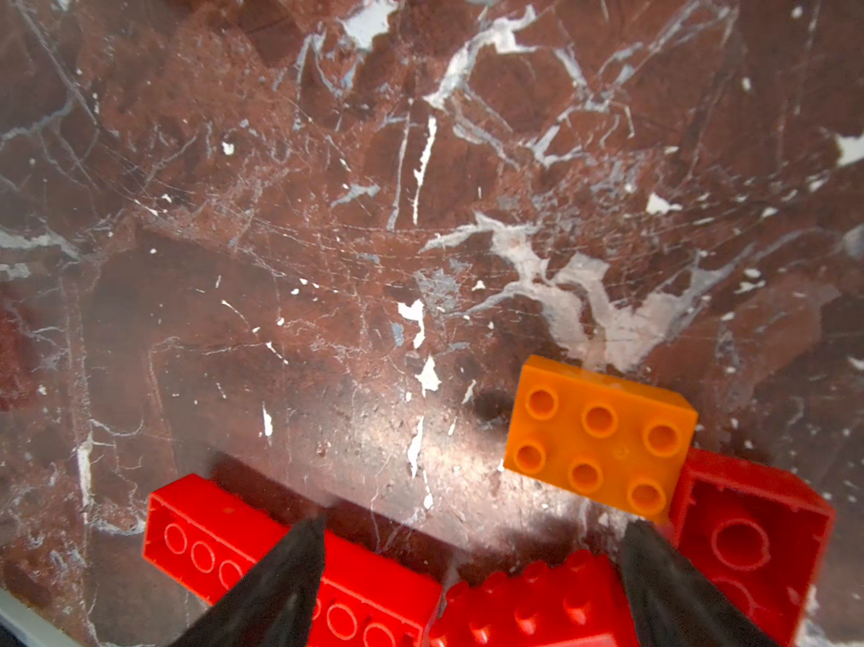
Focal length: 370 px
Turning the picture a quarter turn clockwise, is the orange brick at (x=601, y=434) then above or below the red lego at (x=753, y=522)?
above
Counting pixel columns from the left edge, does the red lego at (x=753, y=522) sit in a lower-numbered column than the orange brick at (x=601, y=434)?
no
